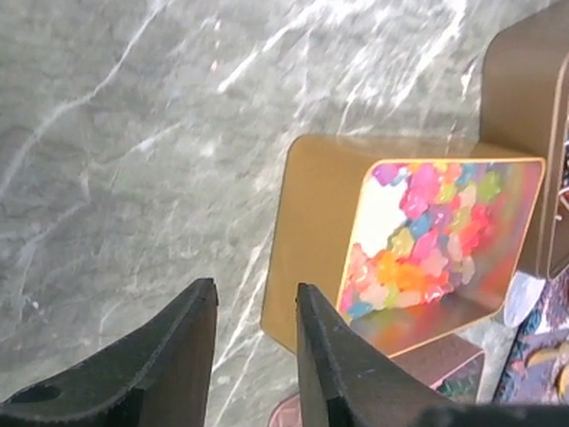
- What's the depth of the spot at pixel (386, 408) in this frame? (in millimetres) Number only.
= 71
- What's the depth of the spot at pixel (211, 147) in this frame? (in millimetres) Number only.
= 251
- What's the depth of the spot at pixel (121, 222) in this frame? (in millimetres) Number only.
= 233
- What's the depth of the spot at pixel (218, 358) in this frame? (in millimetres) Number only.
= 296
- What's the depth of the spot at pixel (90, 166) in this frame? (in millimetres) Number only.
= 215
- What's the depth of the spot at pixel (288, 101) in this frame? (in millimetres) Number only.
= 273
- What's the distance to the spot at pixel (460, 394) from the camera position? (in millimetres) Number only.
= 444
